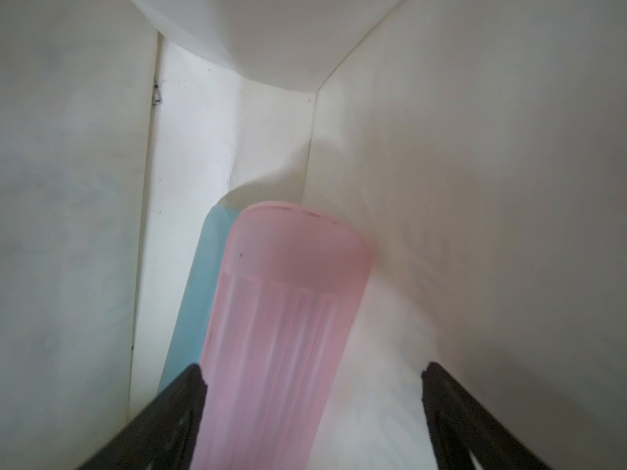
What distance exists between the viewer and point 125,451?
0.201ft

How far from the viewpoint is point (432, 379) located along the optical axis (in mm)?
89

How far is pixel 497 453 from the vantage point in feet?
0.195

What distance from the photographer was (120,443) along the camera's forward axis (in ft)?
0.208

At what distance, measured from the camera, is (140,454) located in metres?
0.063

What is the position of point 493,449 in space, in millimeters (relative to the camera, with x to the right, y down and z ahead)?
(42, 46, 61)

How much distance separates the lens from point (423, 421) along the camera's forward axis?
112mm

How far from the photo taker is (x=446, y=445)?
0.270 feet

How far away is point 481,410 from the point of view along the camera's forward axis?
0.231ft

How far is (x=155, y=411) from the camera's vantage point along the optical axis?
0.073 metres
